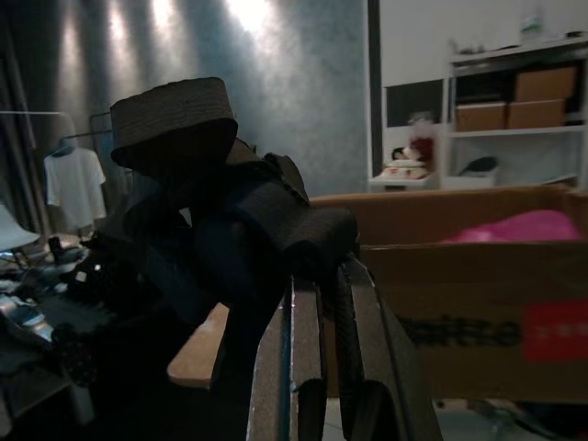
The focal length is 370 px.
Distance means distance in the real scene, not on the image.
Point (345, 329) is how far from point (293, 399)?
Around 21 mm, point to point.
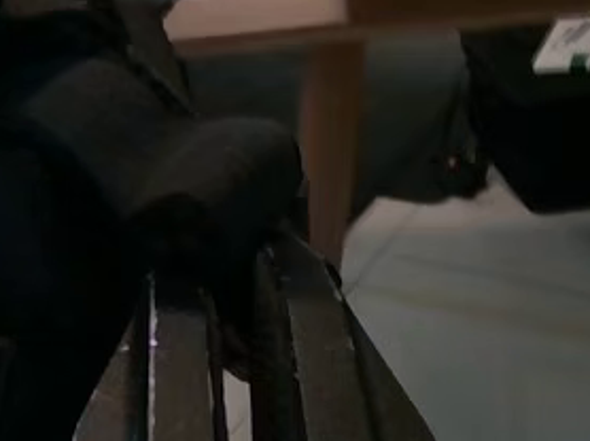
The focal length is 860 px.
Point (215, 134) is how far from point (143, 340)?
Around 41 mm, point to point.
